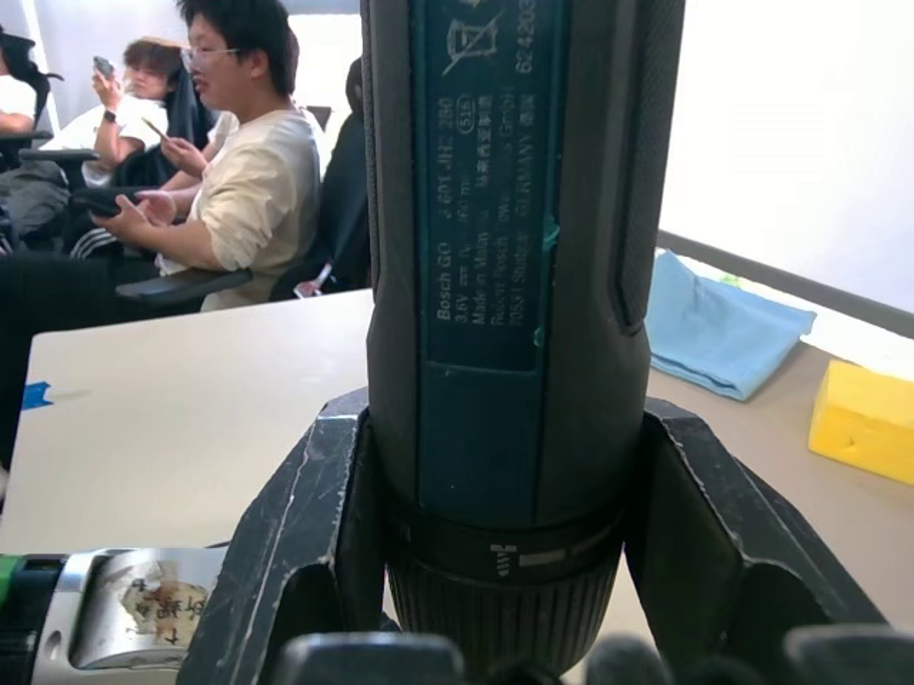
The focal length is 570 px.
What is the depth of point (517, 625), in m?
0.076
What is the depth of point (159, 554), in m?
0.223
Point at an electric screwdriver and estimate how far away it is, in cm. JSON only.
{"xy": [519, 114], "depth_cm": 5.6}
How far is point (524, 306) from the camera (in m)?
0.060
